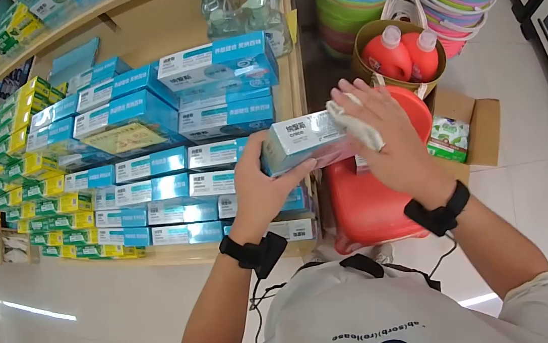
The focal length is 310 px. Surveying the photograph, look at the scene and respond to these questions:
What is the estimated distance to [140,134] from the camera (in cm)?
53.4

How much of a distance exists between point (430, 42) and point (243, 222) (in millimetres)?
874

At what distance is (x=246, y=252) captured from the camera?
41.2 cm

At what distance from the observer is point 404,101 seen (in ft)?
2.47

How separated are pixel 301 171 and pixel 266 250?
5.19 inches

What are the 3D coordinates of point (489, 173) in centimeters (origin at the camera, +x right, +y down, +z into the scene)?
(124.7, 0.3, 148.9)

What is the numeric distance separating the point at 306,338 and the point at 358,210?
601 mm

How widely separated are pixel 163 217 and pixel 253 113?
1.145ft

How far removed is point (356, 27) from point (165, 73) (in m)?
0.93

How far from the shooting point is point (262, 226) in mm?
405

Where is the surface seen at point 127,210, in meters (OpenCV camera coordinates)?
(-0.375, 0.093, 0.721)

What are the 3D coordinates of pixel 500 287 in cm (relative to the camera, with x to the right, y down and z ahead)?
(30.2, 15.8, 31.5)

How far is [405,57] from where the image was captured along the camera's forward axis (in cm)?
94.1

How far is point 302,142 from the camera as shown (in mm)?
356

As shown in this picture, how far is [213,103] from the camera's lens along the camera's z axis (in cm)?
57.9

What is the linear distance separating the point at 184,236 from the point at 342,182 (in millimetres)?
475

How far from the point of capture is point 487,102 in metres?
1.08

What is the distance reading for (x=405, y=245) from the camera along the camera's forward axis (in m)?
1.32
